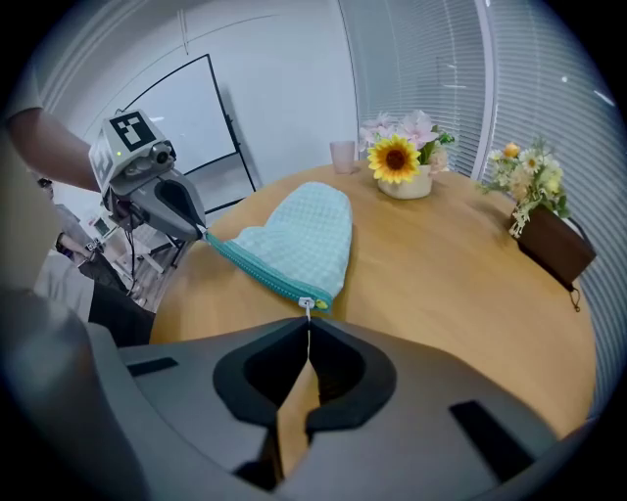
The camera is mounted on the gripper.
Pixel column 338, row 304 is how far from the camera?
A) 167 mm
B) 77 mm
A)
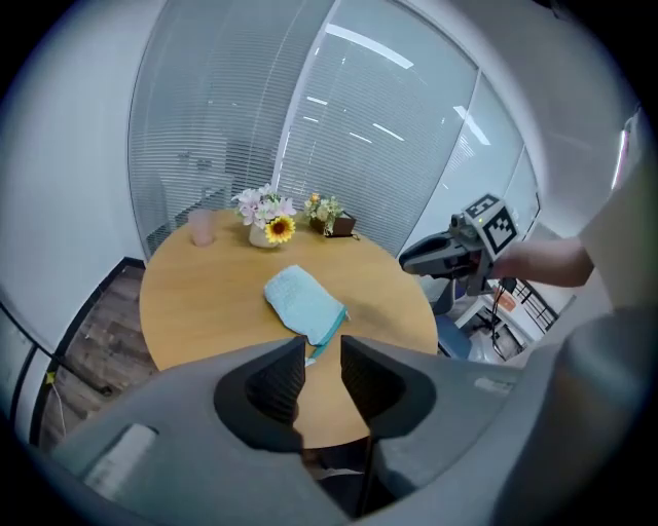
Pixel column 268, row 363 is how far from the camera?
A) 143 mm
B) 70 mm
B)
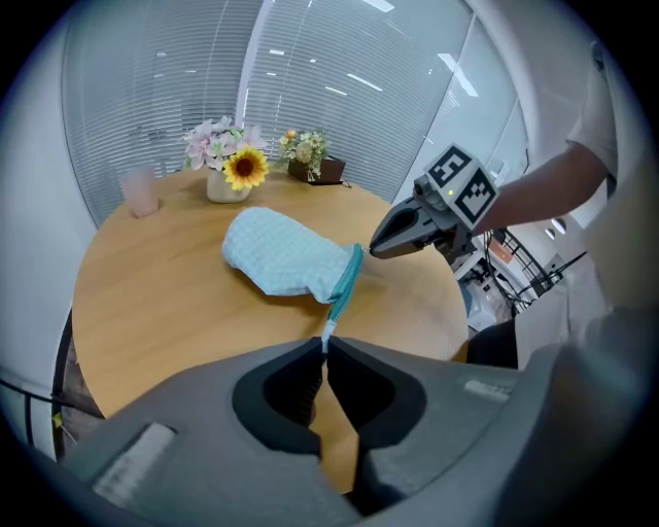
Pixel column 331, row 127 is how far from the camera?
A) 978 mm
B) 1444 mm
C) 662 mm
C)
